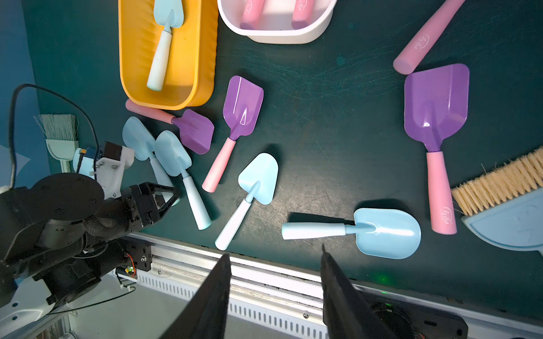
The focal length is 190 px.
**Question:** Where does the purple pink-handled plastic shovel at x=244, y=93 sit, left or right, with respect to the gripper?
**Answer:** left

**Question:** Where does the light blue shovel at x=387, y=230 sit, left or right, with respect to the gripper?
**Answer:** right

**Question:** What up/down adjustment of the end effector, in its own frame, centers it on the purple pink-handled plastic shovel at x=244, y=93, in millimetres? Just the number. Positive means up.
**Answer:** 39

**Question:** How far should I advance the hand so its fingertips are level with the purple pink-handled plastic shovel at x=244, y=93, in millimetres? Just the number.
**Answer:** 271

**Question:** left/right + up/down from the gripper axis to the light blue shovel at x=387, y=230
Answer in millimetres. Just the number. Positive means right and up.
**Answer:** [172, -126]

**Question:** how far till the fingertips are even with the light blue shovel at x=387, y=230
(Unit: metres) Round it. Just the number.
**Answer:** 0.15

